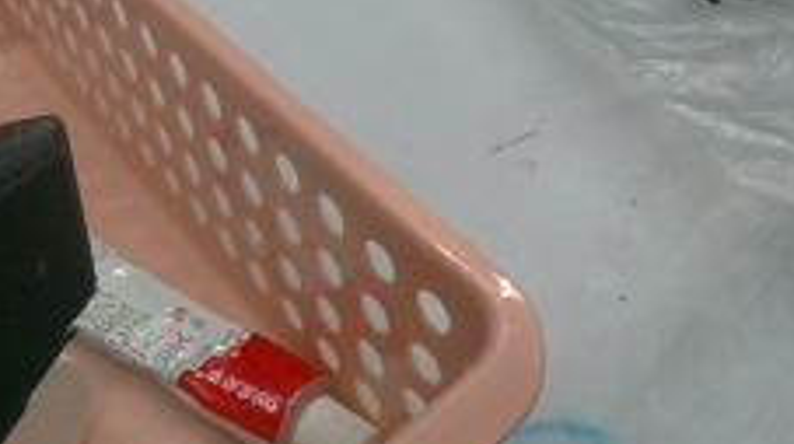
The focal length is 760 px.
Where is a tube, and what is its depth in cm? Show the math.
Pixel: (243, 382)
Endpoints: (191, 409), (242, 329)
Span in pixels = √((242 − 191)² + (409 − 329)²) = 95 px
Actual span ≈ 2.2 cm
Distance from the camera = focal length × actual span ÷ span in pixels = 760 × 2.2 ÷ 95 = 17.6 cm
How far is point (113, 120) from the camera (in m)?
0.24
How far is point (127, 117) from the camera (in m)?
0.22
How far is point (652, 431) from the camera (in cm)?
19.6
